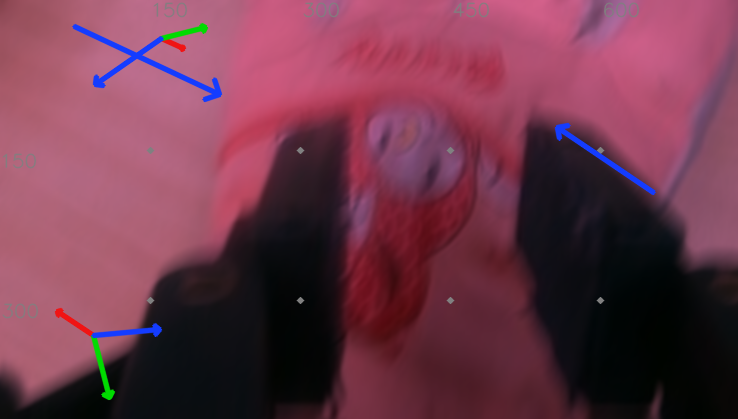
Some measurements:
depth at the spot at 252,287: 6.9 cm
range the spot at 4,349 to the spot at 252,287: 11.3 cm
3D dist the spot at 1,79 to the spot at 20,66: 0.6 cm
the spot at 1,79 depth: 17.6 cm
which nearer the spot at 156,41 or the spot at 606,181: the spot at 606,181
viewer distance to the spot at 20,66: 17.7 cm
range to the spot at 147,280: 16.0 cm
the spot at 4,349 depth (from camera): 15.5 cm
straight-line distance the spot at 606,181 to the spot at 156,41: 13.8 cm
